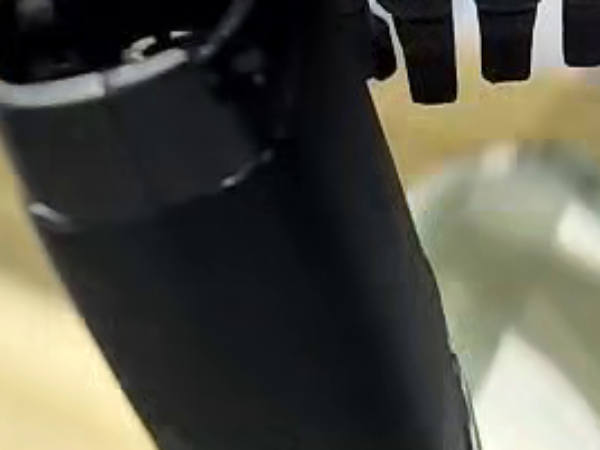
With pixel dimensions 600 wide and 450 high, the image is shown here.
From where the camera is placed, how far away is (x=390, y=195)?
0.245 ft

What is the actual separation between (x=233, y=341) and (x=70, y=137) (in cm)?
2.6

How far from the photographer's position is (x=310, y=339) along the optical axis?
0.242 feet

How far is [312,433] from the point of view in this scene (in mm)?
82

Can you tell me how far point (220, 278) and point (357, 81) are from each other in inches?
0.91

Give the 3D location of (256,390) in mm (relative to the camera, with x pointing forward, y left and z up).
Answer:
(77, 4, -17)

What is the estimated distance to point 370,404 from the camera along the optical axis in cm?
8.1

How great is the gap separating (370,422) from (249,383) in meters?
0.016

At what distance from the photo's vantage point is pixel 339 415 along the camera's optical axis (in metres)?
0.081

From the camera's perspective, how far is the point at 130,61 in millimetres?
63

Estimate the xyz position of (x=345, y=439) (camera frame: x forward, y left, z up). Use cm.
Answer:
(8.3, -0.6, -2.4)

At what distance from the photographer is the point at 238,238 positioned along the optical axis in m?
0.066

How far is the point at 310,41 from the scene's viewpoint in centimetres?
6.2
